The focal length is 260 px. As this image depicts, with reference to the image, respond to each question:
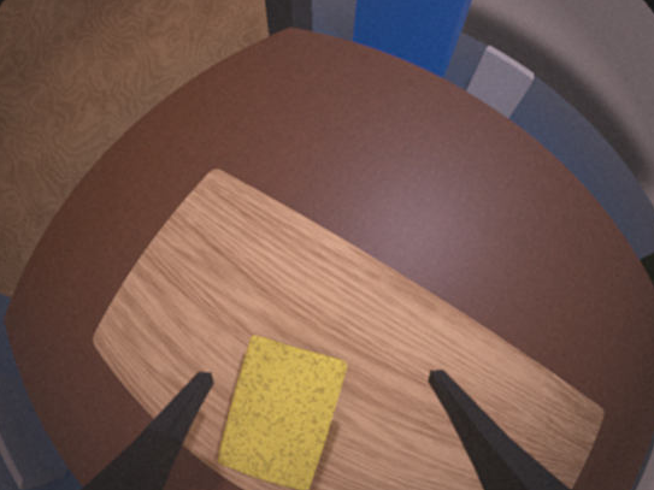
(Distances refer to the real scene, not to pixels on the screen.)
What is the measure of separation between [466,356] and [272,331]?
16.8 cm

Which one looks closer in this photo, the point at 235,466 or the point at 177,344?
the point at 235,466

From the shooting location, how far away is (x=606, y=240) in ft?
0.801

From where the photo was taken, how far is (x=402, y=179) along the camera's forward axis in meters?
0.252

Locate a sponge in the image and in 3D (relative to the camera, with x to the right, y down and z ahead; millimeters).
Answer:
[281,412], at (-30, 109, 140)

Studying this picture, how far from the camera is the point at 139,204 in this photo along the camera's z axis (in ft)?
0.770

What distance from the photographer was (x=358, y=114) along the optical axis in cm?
29.0

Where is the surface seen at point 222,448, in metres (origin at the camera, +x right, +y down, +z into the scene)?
(-0.073, 0.140, 0.126)

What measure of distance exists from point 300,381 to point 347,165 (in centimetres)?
20.5

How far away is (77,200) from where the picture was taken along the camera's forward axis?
23.9cm

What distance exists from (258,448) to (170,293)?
0.151 metres

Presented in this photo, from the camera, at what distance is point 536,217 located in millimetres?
246

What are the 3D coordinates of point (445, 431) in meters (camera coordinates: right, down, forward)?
(0.101, 0.157, 0.159)

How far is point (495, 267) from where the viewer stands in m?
0.218

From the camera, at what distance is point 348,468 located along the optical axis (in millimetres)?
148

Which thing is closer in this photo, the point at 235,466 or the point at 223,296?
the point at 235,466

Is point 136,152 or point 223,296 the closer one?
point 223,296

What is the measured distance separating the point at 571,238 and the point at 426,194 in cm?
23.9
